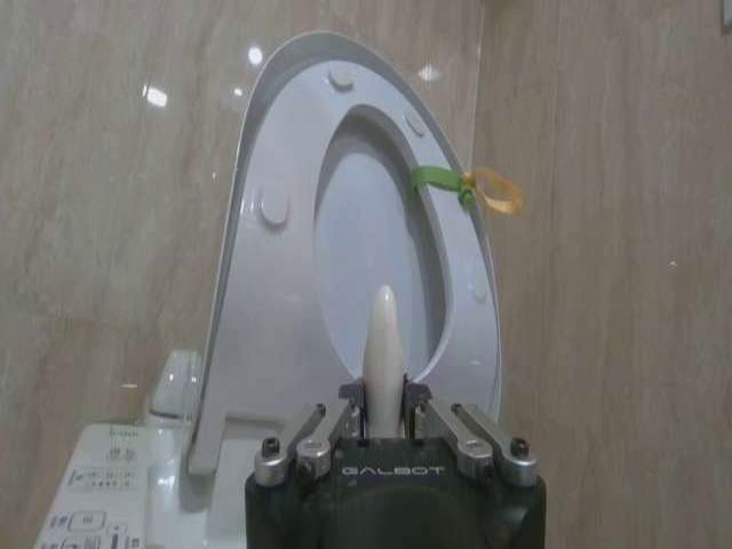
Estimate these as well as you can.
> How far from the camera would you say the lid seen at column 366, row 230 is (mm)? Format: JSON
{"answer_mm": 535}
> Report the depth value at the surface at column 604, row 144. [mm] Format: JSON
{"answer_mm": 758}
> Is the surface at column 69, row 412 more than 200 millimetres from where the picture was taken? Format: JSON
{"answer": true}
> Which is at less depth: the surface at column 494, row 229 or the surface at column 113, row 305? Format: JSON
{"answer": "surface at column 113, row 305"}
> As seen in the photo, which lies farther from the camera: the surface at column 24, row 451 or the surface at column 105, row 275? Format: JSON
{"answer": "surface at column 105, row 275"}
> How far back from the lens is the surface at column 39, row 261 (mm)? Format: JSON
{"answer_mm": 517}
